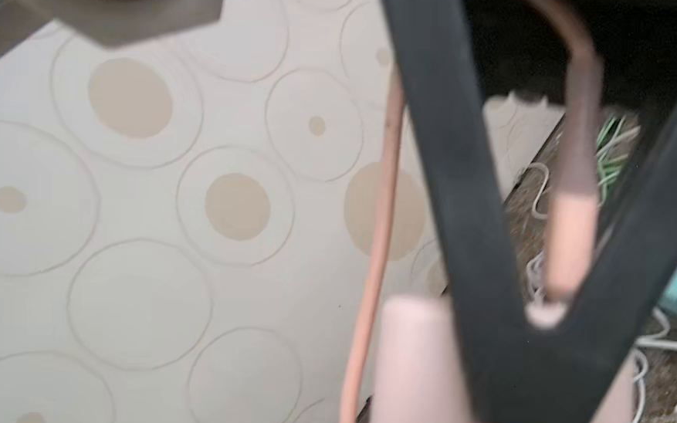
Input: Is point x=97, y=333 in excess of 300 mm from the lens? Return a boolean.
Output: true
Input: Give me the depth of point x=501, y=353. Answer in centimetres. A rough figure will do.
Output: roughly 6 cm
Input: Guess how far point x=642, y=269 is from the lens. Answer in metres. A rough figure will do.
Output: roughly 0.06 m
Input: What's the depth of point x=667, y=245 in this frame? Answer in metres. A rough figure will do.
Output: roughly 0.06 m
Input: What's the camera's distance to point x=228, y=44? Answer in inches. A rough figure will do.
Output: roughly 21 in
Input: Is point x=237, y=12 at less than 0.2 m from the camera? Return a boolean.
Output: false
